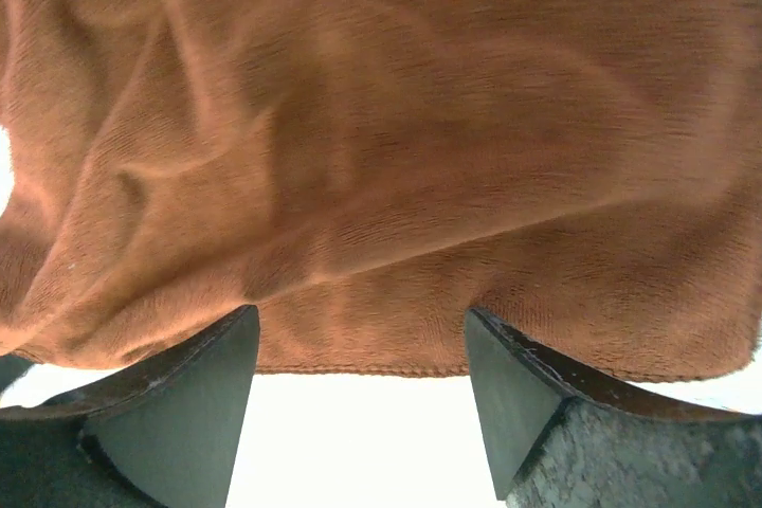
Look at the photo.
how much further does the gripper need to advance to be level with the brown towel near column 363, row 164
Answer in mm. 29
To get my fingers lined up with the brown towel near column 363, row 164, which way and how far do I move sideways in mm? right: 1
